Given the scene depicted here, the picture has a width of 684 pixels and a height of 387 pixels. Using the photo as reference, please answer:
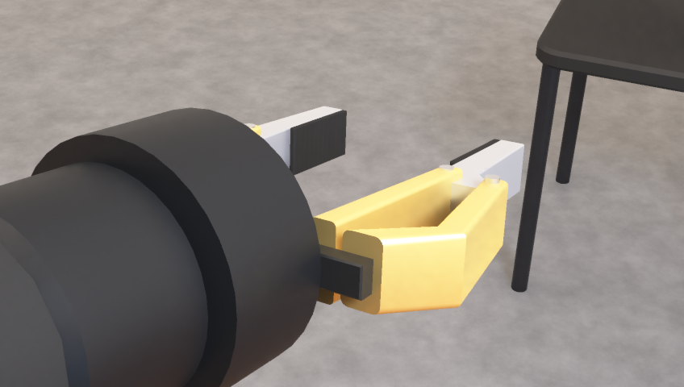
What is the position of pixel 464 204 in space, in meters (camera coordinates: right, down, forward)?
(0.033, 0.003, 0.271)

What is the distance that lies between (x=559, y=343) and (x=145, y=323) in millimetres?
1474

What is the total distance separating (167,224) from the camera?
0.717 ft

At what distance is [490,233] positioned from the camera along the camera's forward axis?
27.8 cm

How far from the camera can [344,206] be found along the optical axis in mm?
262

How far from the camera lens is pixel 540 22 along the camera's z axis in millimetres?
2698

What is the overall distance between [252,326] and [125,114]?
2064 mm

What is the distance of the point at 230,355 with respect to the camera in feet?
0.744

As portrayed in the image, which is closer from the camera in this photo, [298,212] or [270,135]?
[298,212]

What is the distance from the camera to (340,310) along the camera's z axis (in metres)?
1.670

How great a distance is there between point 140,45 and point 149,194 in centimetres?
238.9

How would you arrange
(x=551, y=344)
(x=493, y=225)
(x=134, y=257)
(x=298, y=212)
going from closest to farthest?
(x=134, y=257) → (x=298, y=212) → (x=493, y=225) → (x=551, y=344)

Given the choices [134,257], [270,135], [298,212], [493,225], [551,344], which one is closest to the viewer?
[134,257]

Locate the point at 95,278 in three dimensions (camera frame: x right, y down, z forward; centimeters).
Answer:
(-4.9, 1.7, 19.8)

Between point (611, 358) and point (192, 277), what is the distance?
1462mm

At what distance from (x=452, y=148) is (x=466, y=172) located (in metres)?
1.834

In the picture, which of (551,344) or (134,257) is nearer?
(134,257)

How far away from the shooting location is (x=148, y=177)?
22.7cm

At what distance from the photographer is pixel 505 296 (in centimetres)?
171.0

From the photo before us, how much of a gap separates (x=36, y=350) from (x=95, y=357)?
1.3cm

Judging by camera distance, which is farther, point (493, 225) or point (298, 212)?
point (493, 225)

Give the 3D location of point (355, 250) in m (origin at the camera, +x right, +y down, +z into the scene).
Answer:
(0.003, 0.014, 0.250)

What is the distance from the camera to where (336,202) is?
1.943 m
